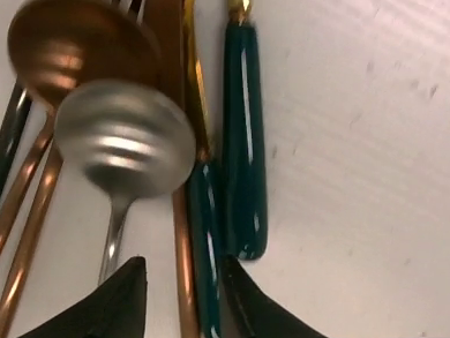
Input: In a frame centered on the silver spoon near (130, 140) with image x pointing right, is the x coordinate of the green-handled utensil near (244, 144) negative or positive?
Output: Positive.
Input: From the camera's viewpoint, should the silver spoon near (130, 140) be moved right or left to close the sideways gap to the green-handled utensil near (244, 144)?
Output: Right.
